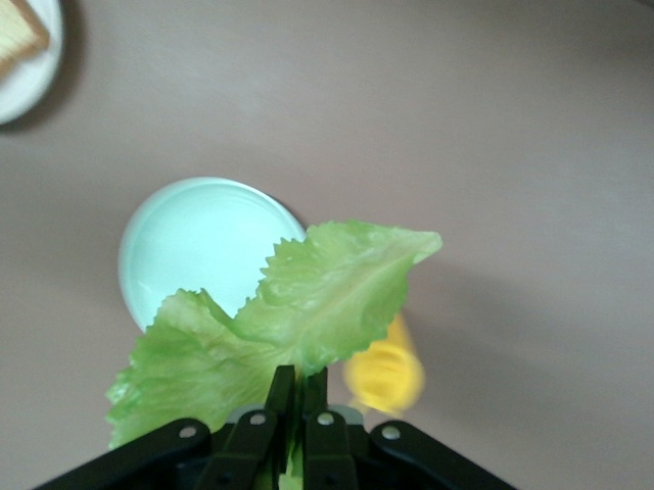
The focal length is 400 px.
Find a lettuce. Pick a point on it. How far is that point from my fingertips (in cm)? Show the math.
Where the fingertips would meet: at (303, 390), depth ≈ 16.4 cm
Lettuce: at (328, 298), depth ≈ 16.5 cm
Forward = object depth − fingertip depth = 16.5 − 16.4 = 0.1 cm
Right of the fingertips ≈ 1.0 cm
Down from the fingertips ≈ -3.8 cm
Total distance = √(forward² + right² + down²) = √(0.1² + 1.0² + (-3.8)²) = 3.9 cm
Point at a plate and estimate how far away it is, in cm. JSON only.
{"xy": [205, 232], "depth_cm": 40.7}
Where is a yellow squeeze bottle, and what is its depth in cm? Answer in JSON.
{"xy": [384, 375], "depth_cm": 26.8}
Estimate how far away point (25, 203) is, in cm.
42.6
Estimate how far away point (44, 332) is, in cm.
45.2
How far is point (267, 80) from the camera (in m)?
0.383
